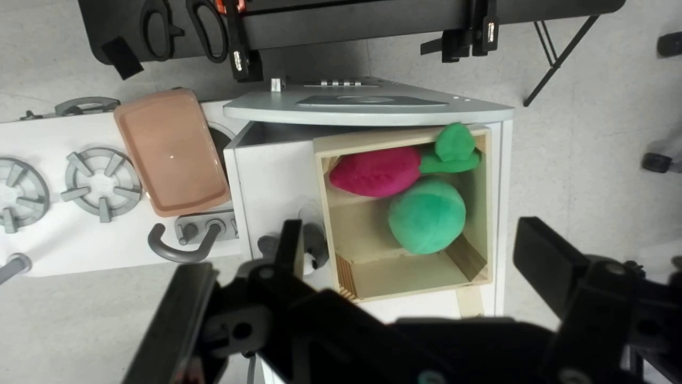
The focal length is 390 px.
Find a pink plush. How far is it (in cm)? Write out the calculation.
Position in the image: (375, 174)
Edges: (330, 180), (418, 168)
Apparent span = √((418 - 330)² + (180 - 168)²) = 89 px
Physical span ≈ 7.3 cm
Depth = focal length × physical span / apparent span = 390 × 7.3 / 89 = 32.0 cm
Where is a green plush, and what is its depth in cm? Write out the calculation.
Position in the image: (427, 211)
Edges: (397, 240), (458, 193)
Apparent span = √((458 - 397)² + (240 - 193)²) = 77 px
Physical span ≈ 6.5 cm
Depth = focal length × physical span / apparent span = 390 × 6.5 / 77 = 32.9 cm
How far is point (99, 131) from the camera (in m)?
0.71
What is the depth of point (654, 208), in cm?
132.7
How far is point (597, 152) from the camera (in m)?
1.26
